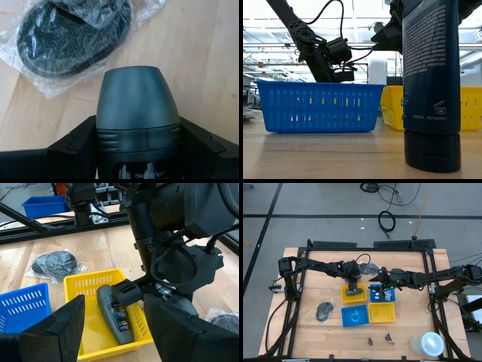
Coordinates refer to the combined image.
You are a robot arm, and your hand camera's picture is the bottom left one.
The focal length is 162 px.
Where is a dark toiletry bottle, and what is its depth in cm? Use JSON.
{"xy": [115, 313], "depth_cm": 27.2}
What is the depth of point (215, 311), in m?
0.29
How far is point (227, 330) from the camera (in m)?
0.06
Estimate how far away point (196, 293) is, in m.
0.33
